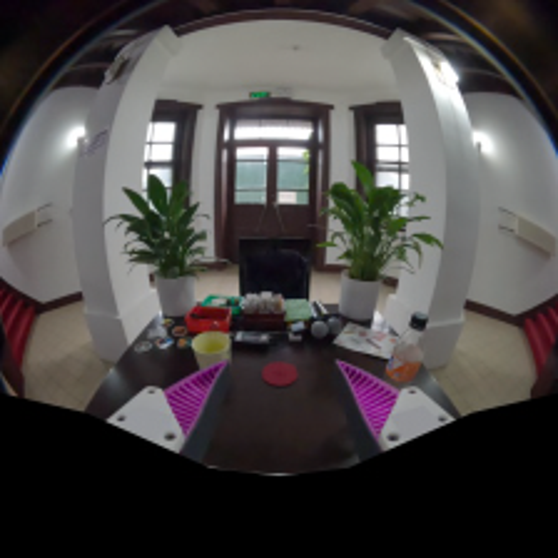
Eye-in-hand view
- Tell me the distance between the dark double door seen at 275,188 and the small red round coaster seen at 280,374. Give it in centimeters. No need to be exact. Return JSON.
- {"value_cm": 355}
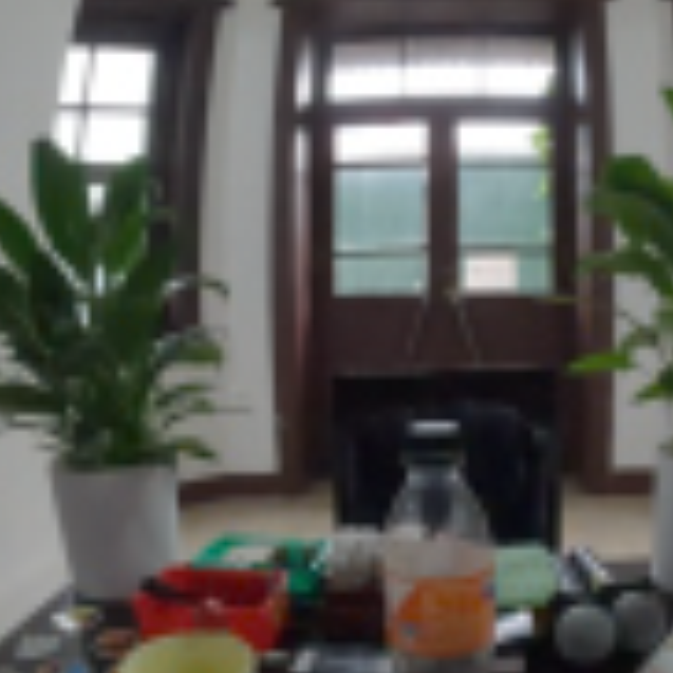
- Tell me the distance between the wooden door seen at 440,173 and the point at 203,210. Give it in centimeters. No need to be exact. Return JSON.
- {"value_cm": 139}
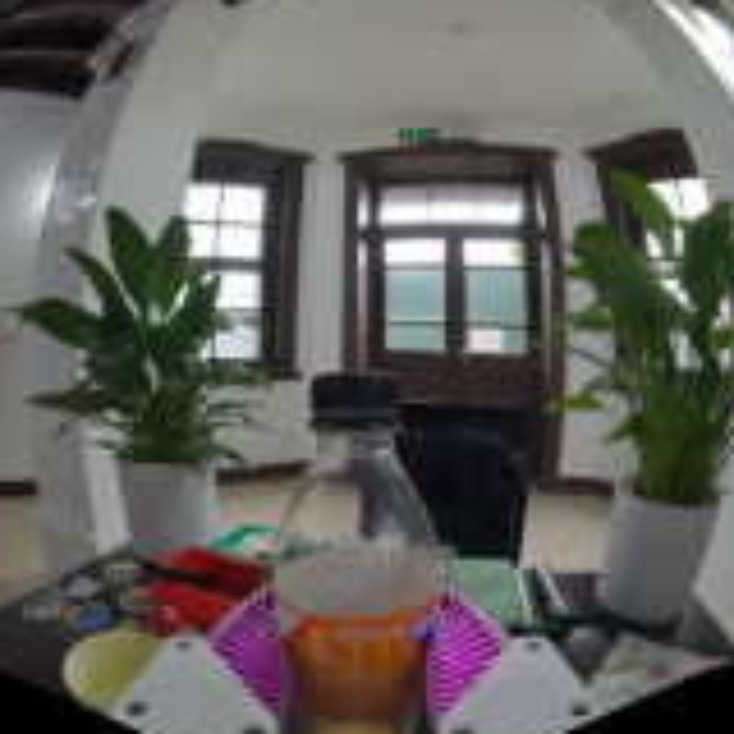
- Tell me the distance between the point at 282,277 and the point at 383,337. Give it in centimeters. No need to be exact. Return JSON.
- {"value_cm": 106}
